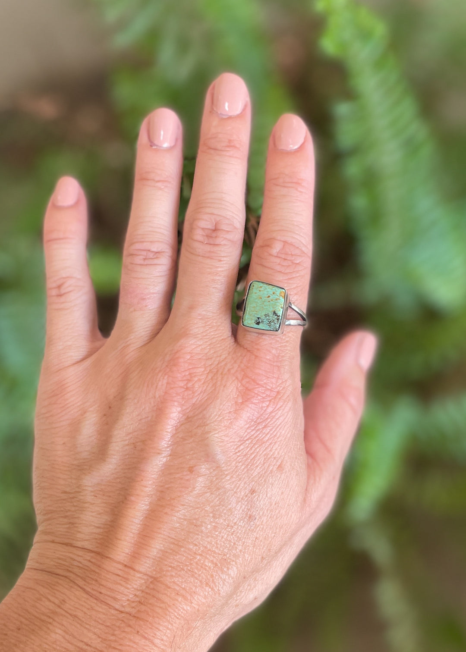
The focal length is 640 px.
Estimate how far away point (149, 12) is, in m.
0.274
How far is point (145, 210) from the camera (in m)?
0.203
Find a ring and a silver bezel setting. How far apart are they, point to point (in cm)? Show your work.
Ring: pixel (267, 308), depth: about 18.8 cm
Silver bezel setting: pixel (282, 314), depth: about 18.8 cm
Offset across the image: about 0.5 cm
Depth offset = 18.8 - 18.8 = 0.0 cm
Total distance = sqrt(offset across the image^2 + depth offset^2) = sqrt(0.5^2 + 0.0^2) = 0.5 cm
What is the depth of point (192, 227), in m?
0.198
